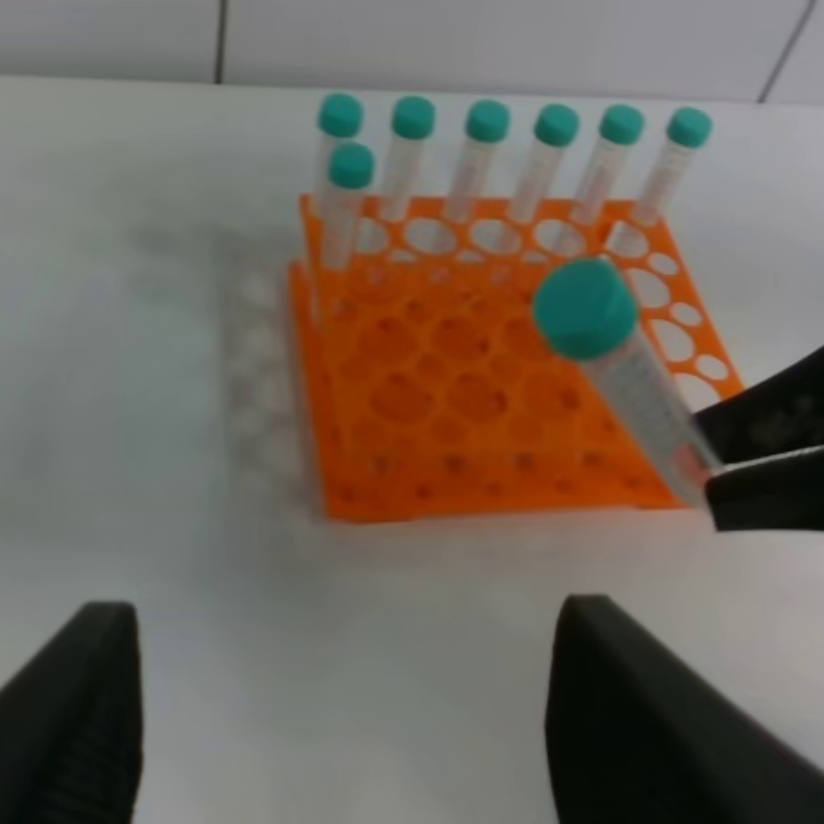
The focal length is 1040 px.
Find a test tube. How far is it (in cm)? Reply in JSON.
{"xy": [412, 115], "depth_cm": 49.3}
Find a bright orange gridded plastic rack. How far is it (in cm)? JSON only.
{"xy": [447, 412], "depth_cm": 46.4}
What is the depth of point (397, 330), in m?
0.494
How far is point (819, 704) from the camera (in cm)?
9.6
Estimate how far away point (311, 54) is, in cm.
68.6
